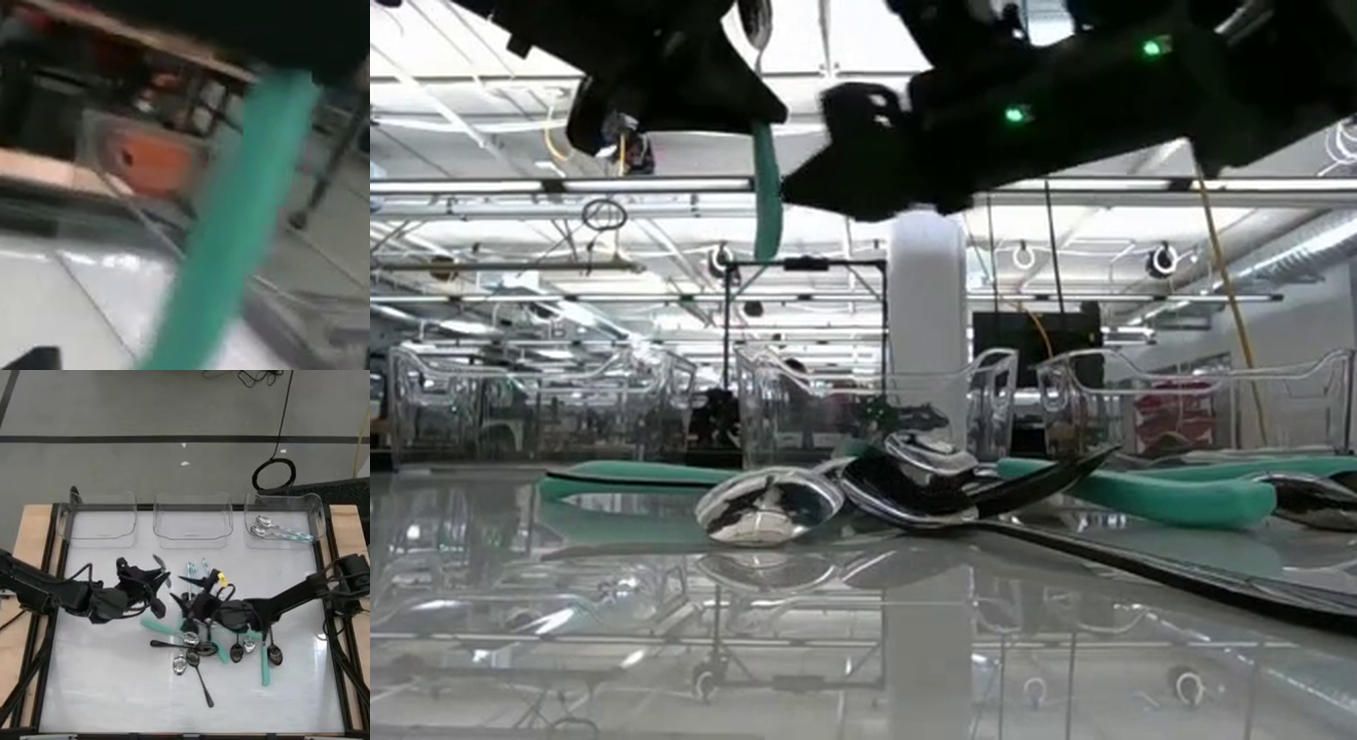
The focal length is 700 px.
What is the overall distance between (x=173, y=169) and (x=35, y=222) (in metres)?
0.118

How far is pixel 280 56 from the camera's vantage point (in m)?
0.116

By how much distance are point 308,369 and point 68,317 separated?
0.631 ft

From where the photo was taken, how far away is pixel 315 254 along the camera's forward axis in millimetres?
3644

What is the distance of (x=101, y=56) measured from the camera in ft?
10.600

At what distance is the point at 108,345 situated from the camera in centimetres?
43.5

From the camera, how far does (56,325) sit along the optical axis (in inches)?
16.95

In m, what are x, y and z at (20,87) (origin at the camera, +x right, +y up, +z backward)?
(-0.659, 0.386, -2.797)

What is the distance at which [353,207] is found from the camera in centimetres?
484.4

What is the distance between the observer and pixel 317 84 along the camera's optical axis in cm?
11.9

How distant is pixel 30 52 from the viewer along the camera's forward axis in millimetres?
2869

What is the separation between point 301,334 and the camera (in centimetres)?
53.4

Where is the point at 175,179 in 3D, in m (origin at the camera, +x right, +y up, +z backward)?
(-0.009, 0.003, -0.570)

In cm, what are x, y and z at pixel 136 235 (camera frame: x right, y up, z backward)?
(-4.2, -4.4, -59.0)
